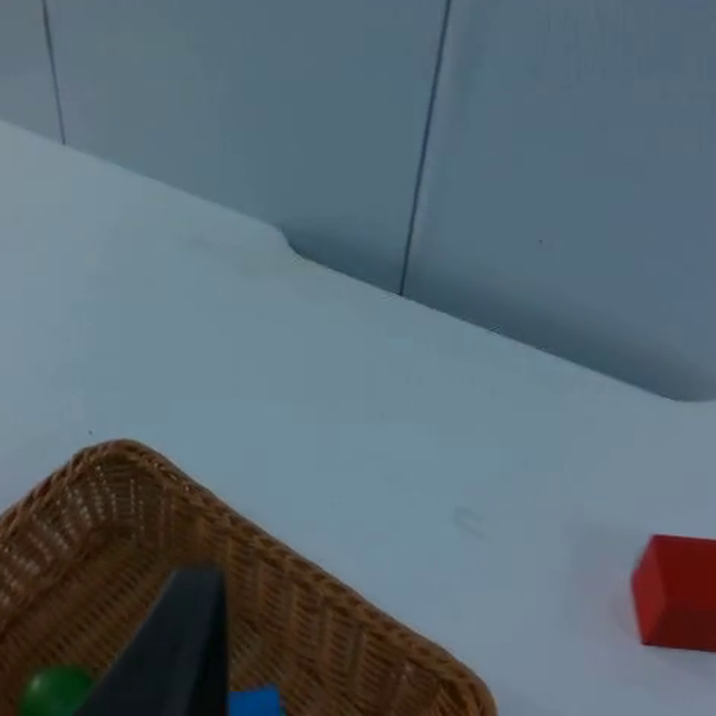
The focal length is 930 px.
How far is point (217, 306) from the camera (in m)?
0.807
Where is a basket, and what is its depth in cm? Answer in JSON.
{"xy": [55, 585], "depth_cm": 57.2}
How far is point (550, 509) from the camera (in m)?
0.656
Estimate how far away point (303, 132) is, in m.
0.815
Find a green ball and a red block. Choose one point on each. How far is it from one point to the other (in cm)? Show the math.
Green ball: pixel (55, 692), depth ≈ 48.5 cm
Red block: pixel (689, 594), depth ≈ 54.7 cm
Offset in the image plane ≈ 35.7 cm
Depth offset = 54.7 − 48.5 = 6.2 cm
Distance = √(offset in the image plane² + depth offset²) = √(35.7² + 6.2²) = 36.2 cm
